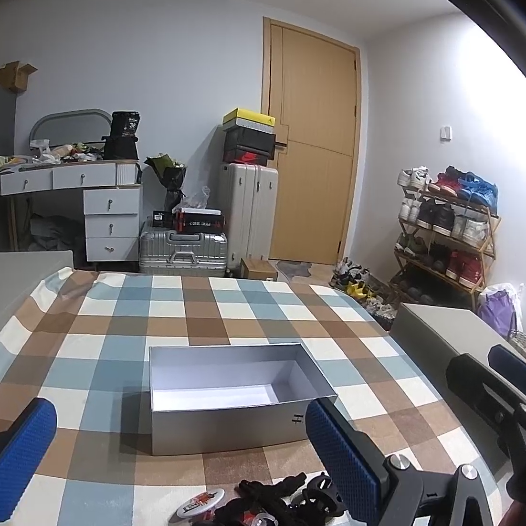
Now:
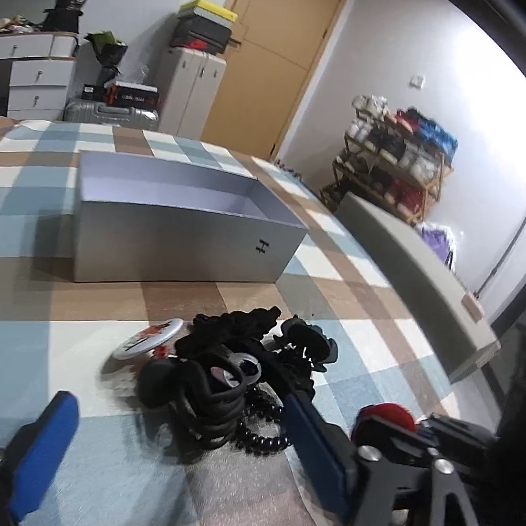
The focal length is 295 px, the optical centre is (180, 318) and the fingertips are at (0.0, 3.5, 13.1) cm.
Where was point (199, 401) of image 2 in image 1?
out of view
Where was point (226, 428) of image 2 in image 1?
out of view
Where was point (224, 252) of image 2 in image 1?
[266, 427]
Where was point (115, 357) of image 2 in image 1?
[177, 514]
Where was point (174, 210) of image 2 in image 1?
[223, 411]
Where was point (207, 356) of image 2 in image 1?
[232, 523]
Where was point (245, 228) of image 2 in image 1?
[281, 410]
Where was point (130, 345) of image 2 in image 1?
[187, 509]
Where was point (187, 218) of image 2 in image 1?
[234, 414]
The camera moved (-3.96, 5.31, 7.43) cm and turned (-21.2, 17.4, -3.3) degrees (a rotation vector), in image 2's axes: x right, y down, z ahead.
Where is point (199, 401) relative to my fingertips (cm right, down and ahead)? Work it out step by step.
Same point in image 1: out of view, so can't triangulate
Estimated depth ≈ 12.1 cm
Right of the camera = (x - centre x) · depth / focal length = (199 - 180) · 12.1 / 295 = 0.8 cm
Down from the camera = (y - centre y) · depth / focal length = (401 - 318) · 12.1 / 295 = 3.4 cm
From the fingertips = (right, down, depth) - fingertips = (0.8, 3.4, 12.1) - (0.0, 3.5, 13.1) = (0.8, -0.1, -1.0) cm
If I closed now, would that point be between the fingertips? yes
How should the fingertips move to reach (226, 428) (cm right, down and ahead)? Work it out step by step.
Same point in image 1: out of view, so can't triangulate
Estimated depth ≈ 12.9 cm
Right of the camera ≈ 2.1 cm
Down from the camera ≈ 5.1 cm
From the fingertips = (right, down, depth) - fingertips = (2.1, 5.1, 12.9) - (0.0, 3.5, 13.1) = (2.1, 1.6, -0.2) cm
If I closed now, would that point be between the fingertips? maybe
